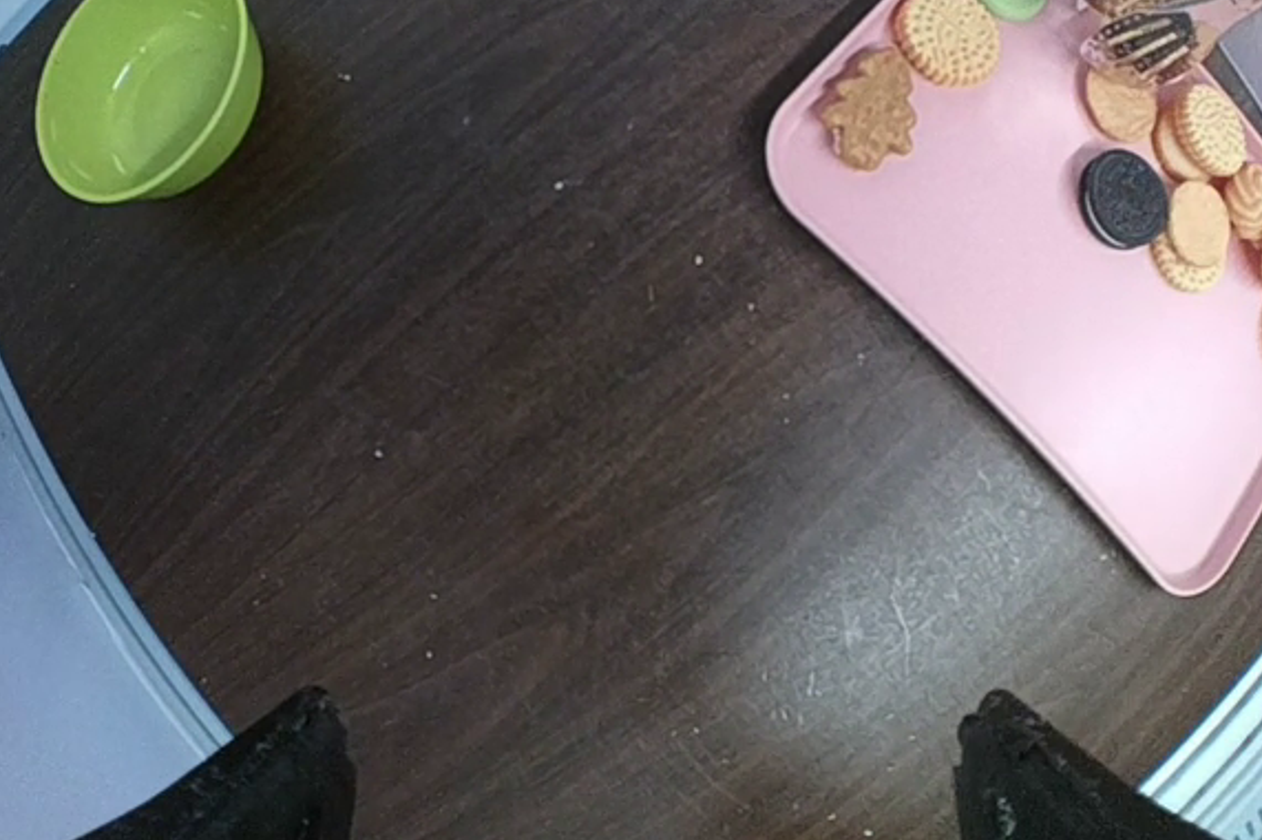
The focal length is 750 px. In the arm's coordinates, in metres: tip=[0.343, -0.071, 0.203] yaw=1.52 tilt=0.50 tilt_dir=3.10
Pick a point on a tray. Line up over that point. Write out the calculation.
Tray: pixel (1141, 385)
Spot straight below the gripper: (654, 529)
Offset right in the picture ≈ 0.224 m
Offset up in the picture ≈ 0.056 m
Picture right, in the arm's axes = (cos(yaw), sin(yaw)) = (cos(1.52), sin(1.52)) = (0.051, 0.999)
Picture up, in the arm's axes = (-sin(yaw), cos(yaw)) = (-0.999, 0.051)
Move = offset right × picture right + offset up × picture up = 0.224 × (0.051, 0.999) + 0.056 × (-0.999, 0.051) = (-0.045, 0.227) m
Target = tip + move = (0.343, -0.071) + (-0.045, 0.227) = (0.298, 0.156) m
Length of the move = √((-0.045)² + 0.227²) = 0.231 m
Already lined up (within 0.02 m)? 0.231 ≥ 0.02, so no
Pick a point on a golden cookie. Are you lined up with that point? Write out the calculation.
Golden cookie: pixel (949, 36)
Spot straight below the gripper: (654, 529)
Offset right in the picture ≈ 0.127 m
Offset up in the picture ≈ 0.208 m
Picture right, in the arm's axes = (cos(yaw), sin(yaw)) = (cos(1.52), sin(1.52)) = (0.051, 0.999)
Picture up, in the arm's axes = (-sin(yaw), cos(yaw)) = (-0.999, 0.051)
Move = offset right × picture right + offset up × picture up = 0.127 × (0.051, 0.999) + 0.208 × (-0.999, 0.051) = (-0.201, 0.137) m
Target = tip + move = (0.343, -0.071) + (-0.201, 0.137) = (0.142, 0.066) m
Length of the move = √((-0.201)² + 0.137²) = 0.243 m
Lined up (within 0.02 m)? 0.243 ≥ 0.02, so no
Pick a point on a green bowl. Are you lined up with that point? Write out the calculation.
Green bowl: pixel (153, 71)
Spot straight below the gripper: (654, 529)
Offset right in the picture ≈ -0.234 m
Offset up in the picture ≈ 0.198 m
Picture right, in the arm's axes = (cos(yaw), sin(yaw)) = (cos(1.52), sin(1.52)) = (0.051, 0.999)
Picture up, in the arm's axes = (-sin(yaw), cos(yaw)) = (-0.999, 0.051)
Move = offset right × picture right + offset up × picture up = -0.234 × (0.051, 0.999) + 0.198 × (-0.999, 0.051) = (-0.210, -0.224) m
Target = tip + move = (0.343, -0.071) + (-0.210, -0.224) = (0.133, -0.295) m
Length of the move = √((-0.210)² + (-0.224)²) = 0.307 m
Lined up (within 0.02 m)? 0.307 ≥ 0.02, so no
